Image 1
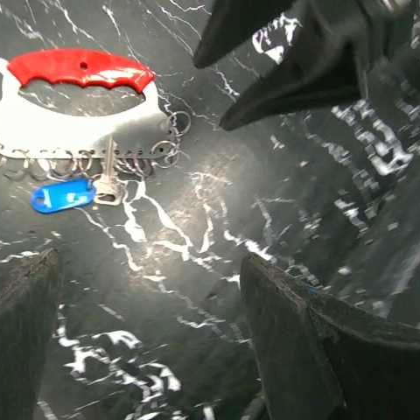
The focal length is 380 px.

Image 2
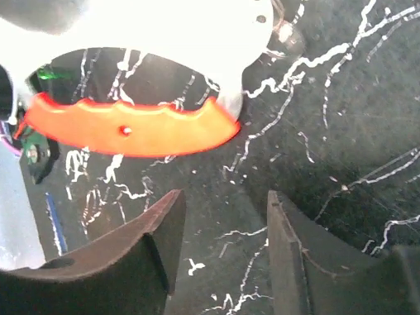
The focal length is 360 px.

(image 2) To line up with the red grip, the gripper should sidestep left.
